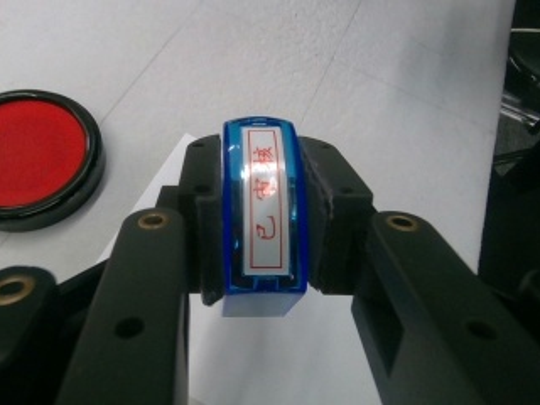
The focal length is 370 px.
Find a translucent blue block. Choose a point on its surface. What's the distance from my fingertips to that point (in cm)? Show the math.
Where the fingertips would meet: pixel (248, 186), depth: about 10.8 cm
Translucent blue block: pixel (264, 172), depth: about 8.4 cm
Forward = object depth - fingertip depth = 8.4 - 10.8 = -2.4 cm
Right of the fingertips: about 0.2 cm
Down from the fingertips: about -0.2 cm
Total distance = sqrt(forward^2 + right^2 + down^2) = sqrt((-2.4)^2 + 0.2^2 + (-0.2)^2) = 2.4 cm
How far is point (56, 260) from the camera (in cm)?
15.4
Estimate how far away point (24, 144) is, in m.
0.163
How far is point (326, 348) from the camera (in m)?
0.152
